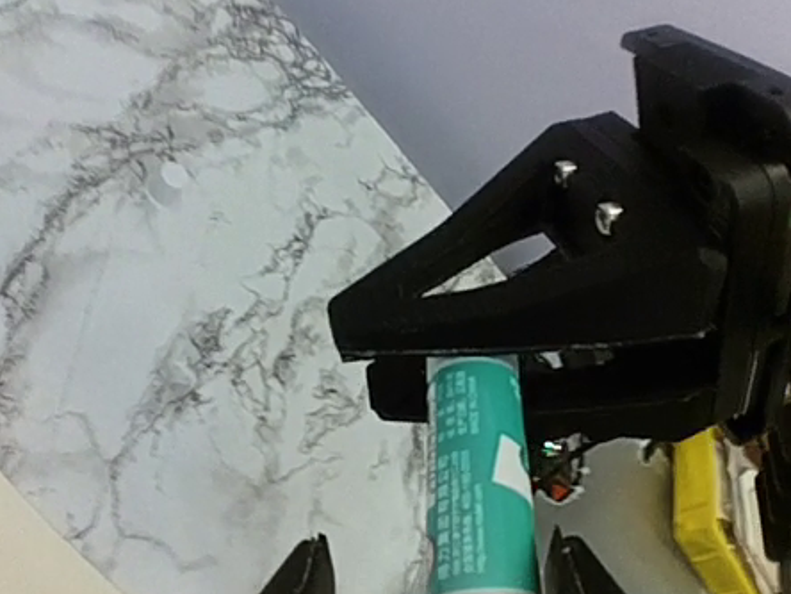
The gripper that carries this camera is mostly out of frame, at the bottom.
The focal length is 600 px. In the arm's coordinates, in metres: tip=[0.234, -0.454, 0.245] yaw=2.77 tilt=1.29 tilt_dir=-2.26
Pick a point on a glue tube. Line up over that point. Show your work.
Glue tube: pixel (481, 511)
Spot straight below the gripper: (441, 568)
Gap right in the image ≈ -0.002 m
Gap up in the image ≈ 0.007 m
Image right, in the arm's axes = (cos(yaw), sin(yaw)) = (cos(2.77), sin(2.77)) = (-0.932, 0.363)
Image up, in the arm's axes = (-sin(yaw), cos(yaw)) = (-0.363, -0.932)
Move = gap right · image right + gap up · image up = -0.002 · (-0.932, 0.363) + 0.007 · (-0.363, -0.932) = (-0.001, -0.007) m
Goal = tip + move = (0.234, -0.454) + (-0.001, -0.007) = (0.233, -0.461) m
Distance to move = √((-0.001)² + (-0.007)²) = 0.007 m
Lined up before the move (within 0.02 m)? 0.007 < 0.02, so yes
